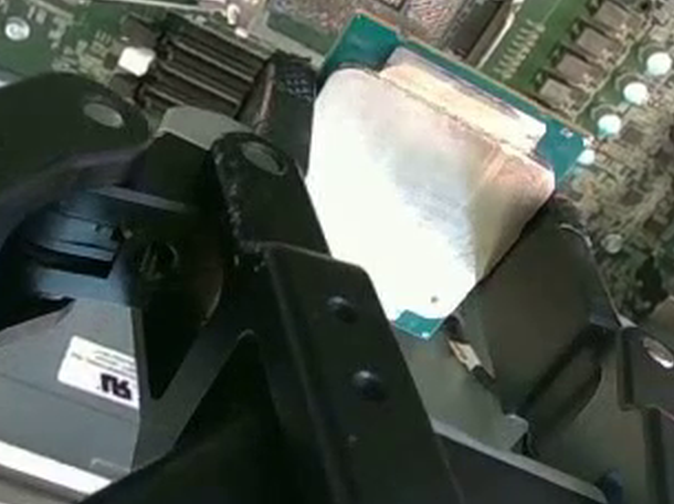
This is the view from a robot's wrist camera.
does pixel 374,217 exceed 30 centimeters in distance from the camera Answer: No.
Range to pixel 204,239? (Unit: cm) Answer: 10.6 centimeters.
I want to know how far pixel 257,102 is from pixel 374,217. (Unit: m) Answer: 0.028 meters.
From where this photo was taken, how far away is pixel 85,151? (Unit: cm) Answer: 9.5 centimeters.
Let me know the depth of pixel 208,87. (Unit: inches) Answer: 11.8 inches.
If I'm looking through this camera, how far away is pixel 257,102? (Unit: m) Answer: 0.136 meters.
